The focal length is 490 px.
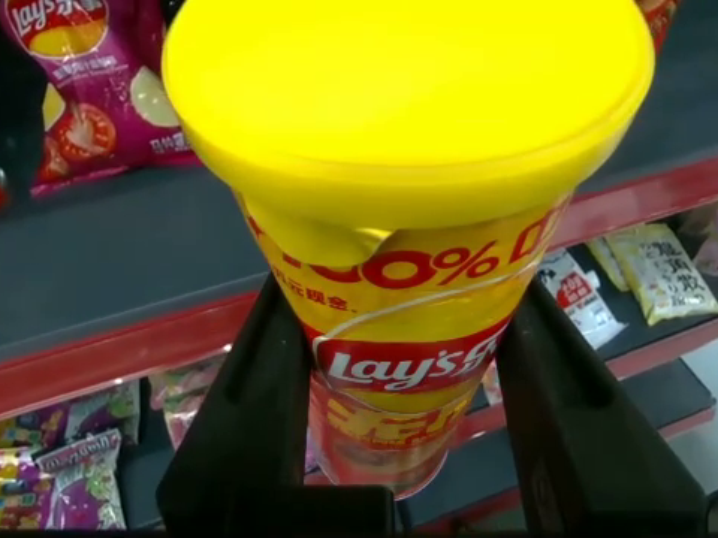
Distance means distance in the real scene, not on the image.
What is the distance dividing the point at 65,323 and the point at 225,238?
11.8 cm

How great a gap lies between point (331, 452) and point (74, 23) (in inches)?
15.32

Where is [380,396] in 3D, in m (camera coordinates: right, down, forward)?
(0.004, 0.026, 0.097)

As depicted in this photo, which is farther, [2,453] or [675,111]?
[2,453]

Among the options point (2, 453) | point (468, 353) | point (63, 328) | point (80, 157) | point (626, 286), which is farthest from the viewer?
point (626, 286)

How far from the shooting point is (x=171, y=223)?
37.6cm

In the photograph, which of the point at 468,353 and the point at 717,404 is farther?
the point at 717,404

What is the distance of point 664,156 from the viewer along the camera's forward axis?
38.5 centimetres

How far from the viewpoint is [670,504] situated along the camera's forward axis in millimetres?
62

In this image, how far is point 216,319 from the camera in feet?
1.044

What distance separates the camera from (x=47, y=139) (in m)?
0.403

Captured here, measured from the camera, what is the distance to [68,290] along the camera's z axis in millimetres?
338

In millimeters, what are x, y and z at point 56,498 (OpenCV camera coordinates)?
(-388, 295, 616)

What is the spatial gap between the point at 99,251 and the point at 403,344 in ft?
1.130

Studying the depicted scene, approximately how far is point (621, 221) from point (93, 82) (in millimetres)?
424

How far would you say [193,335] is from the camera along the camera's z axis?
0.320 metres

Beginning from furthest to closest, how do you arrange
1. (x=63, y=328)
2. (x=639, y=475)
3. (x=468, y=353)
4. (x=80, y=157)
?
(x=80, y=157), (x=63, y=328), (x=468, y=353), (x=639, y=475)

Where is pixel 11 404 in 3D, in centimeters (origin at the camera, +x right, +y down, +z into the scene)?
(-22.6, 8.8, 31.3)

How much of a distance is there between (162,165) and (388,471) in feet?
1.233

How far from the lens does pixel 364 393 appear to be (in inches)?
3.83

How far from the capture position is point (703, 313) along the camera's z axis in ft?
2.573

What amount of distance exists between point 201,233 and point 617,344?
2.196ft
